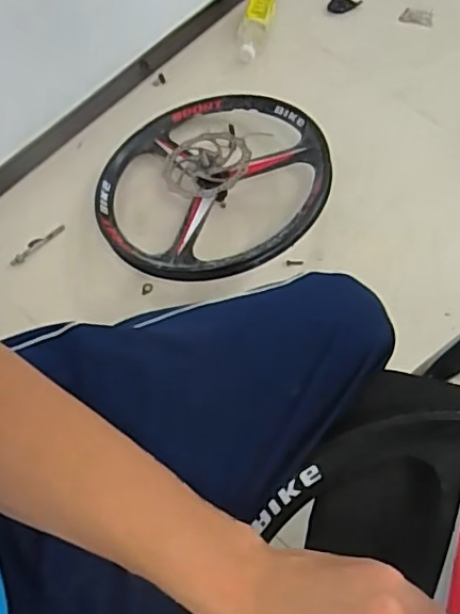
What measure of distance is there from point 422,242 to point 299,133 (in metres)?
0.300

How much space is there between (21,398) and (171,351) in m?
0.144

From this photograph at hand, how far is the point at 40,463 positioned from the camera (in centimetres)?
30.7

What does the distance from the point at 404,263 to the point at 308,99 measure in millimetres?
380

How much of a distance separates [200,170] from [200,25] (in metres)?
0.426

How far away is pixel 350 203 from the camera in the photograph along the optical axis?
1108 mm

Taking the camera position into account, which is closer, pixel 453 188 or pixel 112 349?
pixel 112 349

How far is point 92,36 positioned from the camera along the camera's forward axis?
112.9 centimetres

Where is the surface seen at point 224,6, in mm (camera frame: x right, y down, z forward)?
(-4, -629, 1330)

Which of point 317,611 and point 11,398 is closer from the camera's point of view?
point 317,611

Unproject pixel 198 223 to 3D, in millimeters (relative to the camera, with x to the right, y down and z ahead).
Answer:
(-47, -136, 1027)

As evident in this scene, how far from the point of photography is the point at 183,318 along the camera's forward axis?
1.608 ft

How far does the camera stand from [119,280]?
1.092 metres

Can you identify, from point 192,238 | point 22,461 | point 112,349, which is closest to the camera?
point 22,461

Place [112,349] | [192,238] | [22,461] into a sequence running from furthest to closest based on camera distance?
[192,238], [112,349], [22,461]

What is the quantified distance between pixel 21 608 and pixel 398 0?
136.7 centimetres

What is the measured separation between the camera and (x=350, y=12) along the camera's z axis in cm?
132.1

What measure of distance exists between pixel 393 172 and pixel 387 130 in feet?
0.350

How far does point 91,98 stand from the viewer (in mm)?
1230

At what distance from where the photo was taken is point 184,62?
4.151 feet

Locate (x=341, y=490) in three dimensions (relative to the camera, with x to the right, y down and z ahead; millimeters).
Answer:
(89, 148, 459)

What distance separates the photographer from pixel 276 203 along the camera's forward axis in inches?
46.45
